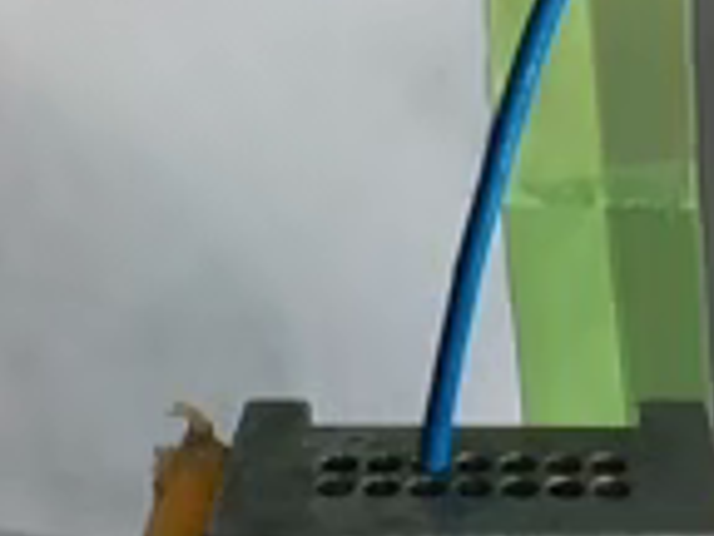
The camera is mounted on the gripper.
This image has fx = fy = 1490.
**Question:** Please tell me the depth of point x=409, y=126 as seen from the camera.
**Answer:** about 38.3 centimeters

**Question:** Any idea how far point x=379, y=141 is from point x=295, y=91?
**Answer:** about 2.6 centimeters

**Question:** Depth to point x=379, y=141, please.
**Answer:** about 38.7 centimeters

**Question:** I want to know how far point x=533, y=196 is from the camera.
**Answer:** about 37.6 centimeters

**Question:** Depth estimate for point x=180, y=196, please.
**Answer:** about 41.2 centimeters

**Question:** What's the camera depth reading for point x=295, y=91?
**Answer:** about 39.1 centimeters

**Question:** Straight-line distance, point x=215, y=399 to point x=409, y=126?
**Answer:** about 10.2 centimeters

